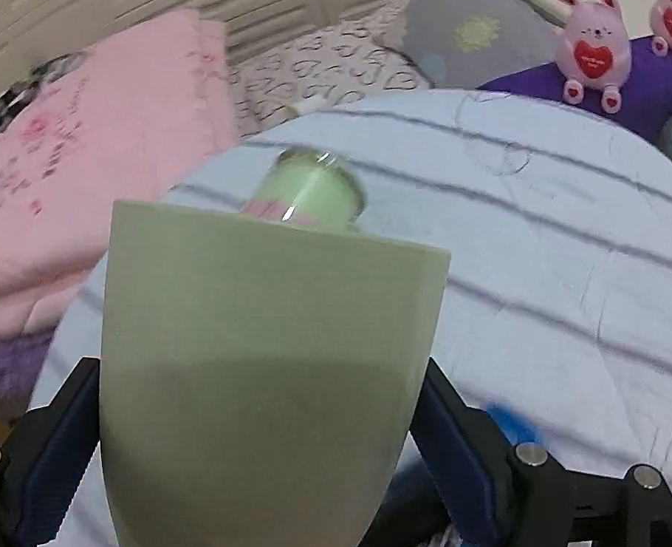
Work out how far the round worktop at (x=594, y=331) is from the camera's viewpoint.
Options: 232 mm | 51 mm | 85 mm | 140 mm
232 mm
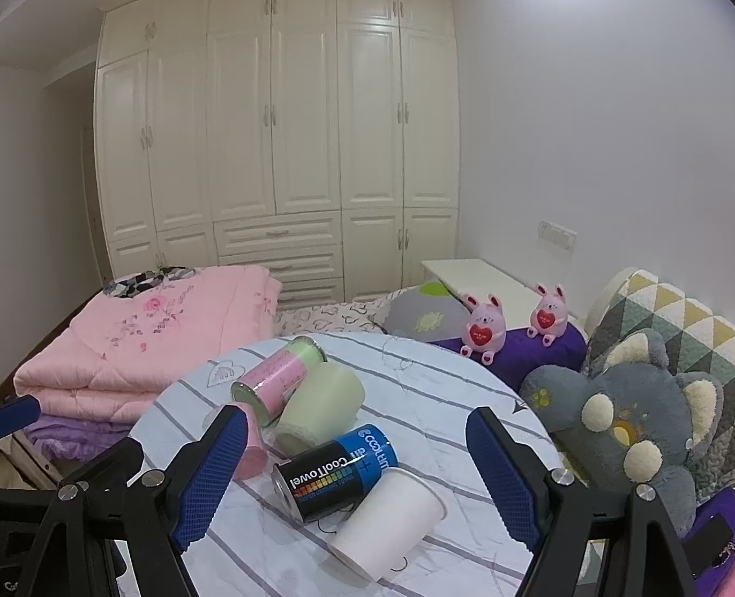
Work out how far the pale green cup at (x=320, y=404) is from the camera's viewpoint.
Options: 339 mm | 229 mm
339 mm
